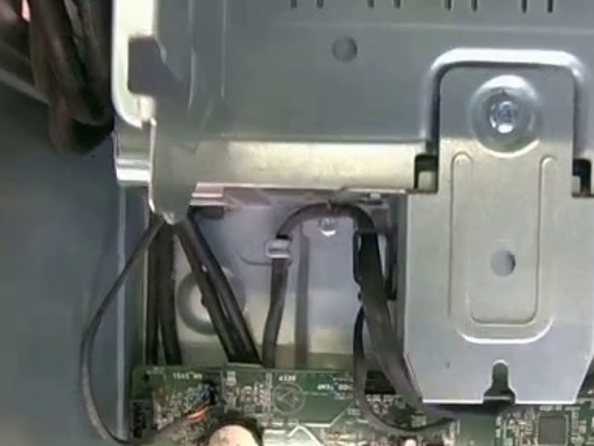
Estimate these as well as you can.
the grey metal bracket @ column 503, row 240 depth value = 0.150 meters
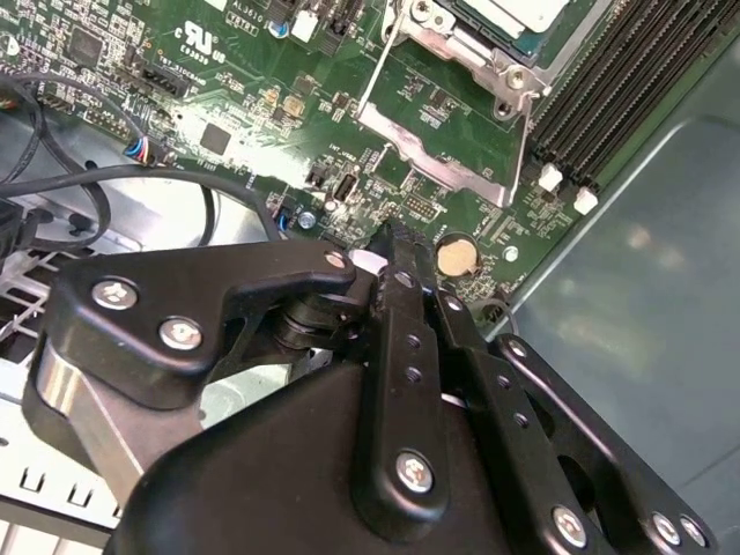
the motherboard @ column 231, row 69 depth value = 0.185 meters
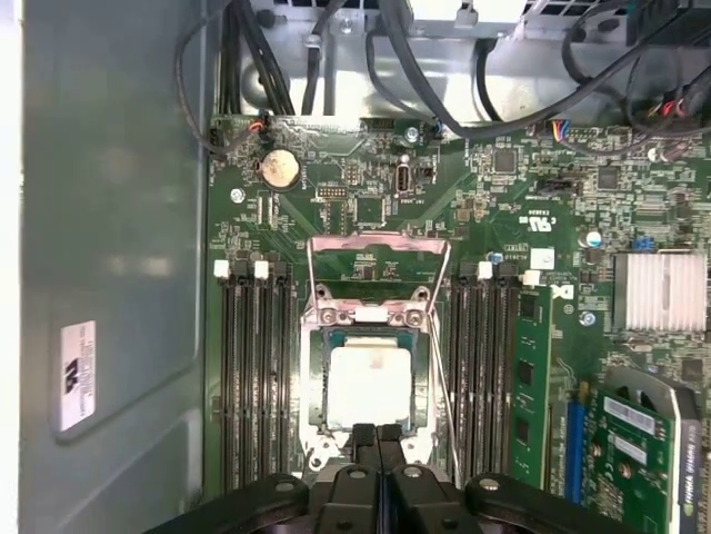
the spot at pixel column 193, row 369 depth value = 0.230 meters
